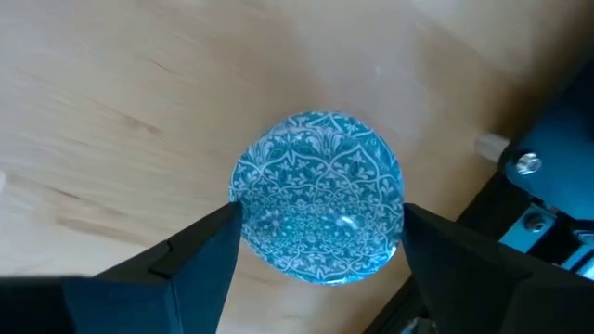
(1) distance from camera to the spot at pixel x=388, y=292, in m?
Solution: 0.181
(2) Is the table at pixel x=112, y=102 in excess of 0.06 m from the lens? (Y/N)
Solution: Y.
(3) From the camera, how far is the spot at pixel x=71, y=289, in m?
Solution: 0.035
(4) Which is the more faraway one, the spot at pixel x=497, y=298 or the spot at pixel x=141, y=171?
Solution: spot at pixel x=141, y=171
(5) Nearer to camera: the blue ball at pixel x=316, y=197, or the spot at pixel x=391, y=140?
Solution: blue ball at pixel x=316, y=197
